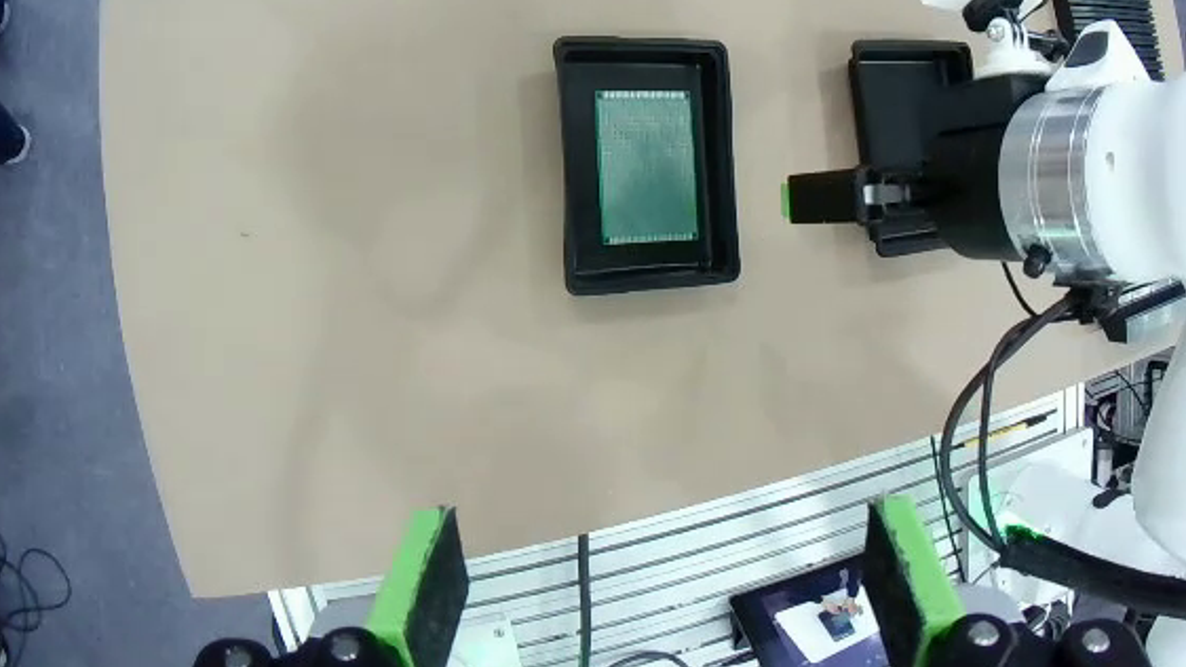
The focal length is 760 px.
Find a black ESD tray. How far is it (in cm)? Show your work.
Pixel: (594, 64)
Opposite edges: (642, 37), (653, 288)
Span in pixels = √((653 − 642)² + (288 − 37)²) = 251 px
True span ≈ 19.1 cm
Depth = focal length × true span ÷ span in pixels = 760 × 19.1 ÷ 251 = 57.8 cm
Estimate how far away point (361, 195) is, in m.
0.520
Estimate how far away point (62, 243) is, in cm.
111.7
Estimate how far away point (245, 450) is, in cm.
50.0
